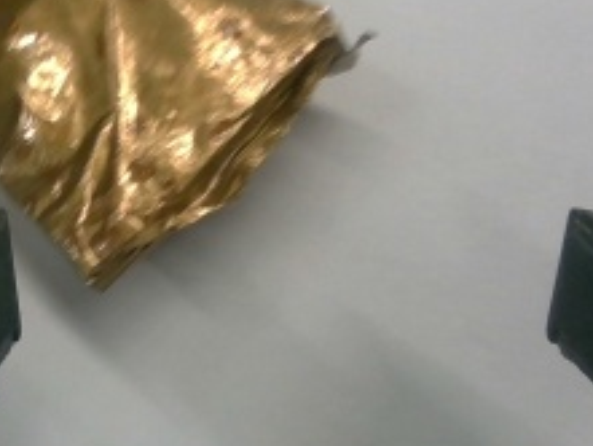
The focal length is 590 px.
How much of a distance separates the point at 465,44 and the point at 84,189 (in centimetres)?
12.7

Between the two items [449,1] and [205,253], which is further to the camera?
[449,1]

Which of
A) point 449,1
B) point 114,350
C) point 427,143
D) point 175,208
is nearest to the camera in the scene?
point 175,208

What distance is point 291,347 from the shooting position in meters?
0.134

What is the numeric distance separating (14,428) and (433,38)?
156mm

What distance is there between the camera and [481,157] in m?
0.163

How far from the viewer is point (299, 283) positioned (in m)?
0.142

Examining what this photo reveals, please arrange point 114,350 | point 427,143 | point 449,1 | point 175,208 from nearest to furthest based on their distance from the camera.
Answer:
point 175,208, point 114,350, point 427,143, point 449,1

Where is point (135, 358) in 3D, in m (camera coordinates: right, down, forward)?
(-0.036, 0.031, 0.130)

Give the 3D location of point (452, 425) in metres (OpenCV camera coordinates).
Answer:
(0.033, 0.043, 0.130)

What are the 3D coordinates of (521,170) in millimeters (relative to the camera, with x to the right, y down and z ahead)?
(59, -14, 162)

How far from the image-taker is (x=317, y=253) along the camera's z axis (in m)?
0.146

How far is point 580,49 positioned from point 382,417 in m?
0.128

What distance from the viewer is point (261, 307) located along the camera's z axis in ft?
0.453

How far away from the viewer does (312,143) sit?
0.161 meters

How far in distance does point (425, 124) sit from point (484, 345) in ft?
0.203

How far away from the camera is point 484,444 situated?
12.9cm

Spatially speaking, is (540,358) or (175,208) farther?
(540,358)

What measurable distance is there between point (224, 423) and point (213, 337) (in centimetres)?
1.9

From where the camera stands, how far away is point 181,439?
12.3 centimetres

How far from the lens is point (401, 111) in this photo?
168mm

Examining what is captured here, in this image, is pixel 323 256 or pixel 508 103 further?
pixel 508 103
